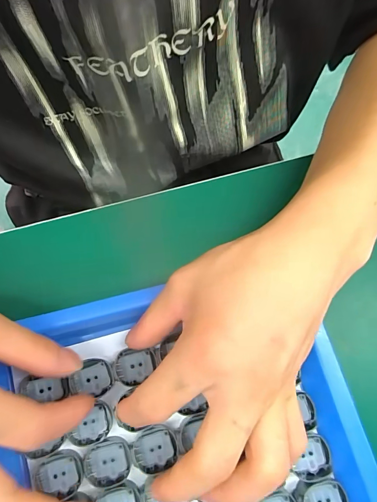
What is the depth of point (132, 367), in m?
0.207
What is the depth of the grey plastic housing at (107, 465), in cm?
19.5
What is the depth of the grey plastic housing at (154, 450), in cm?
19.8
